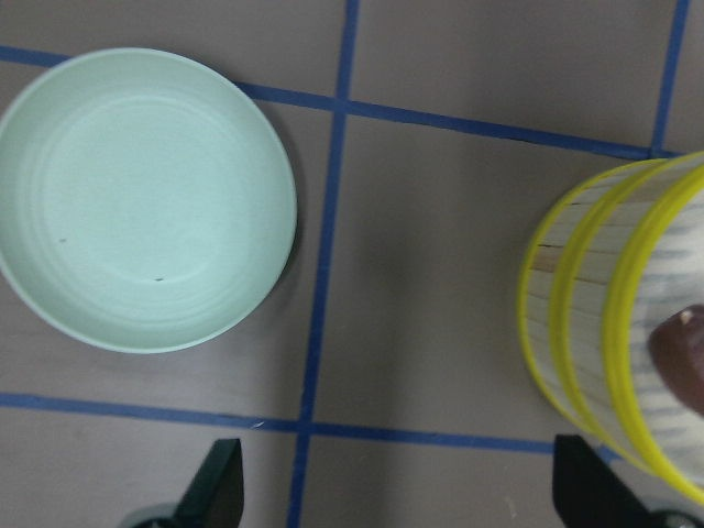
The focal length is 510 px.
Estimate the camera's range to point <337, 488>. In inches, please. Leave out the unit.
15.4
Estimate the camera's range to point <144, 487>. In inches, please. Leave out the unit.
14.8
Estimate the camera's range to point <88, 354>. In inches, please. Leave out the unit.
14.4
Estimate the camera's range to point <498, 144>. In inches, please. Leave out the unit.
15.0
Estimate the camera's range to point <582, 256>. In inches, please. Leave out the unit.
12.5
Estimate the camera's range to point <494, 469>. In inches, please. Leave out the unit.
15.8
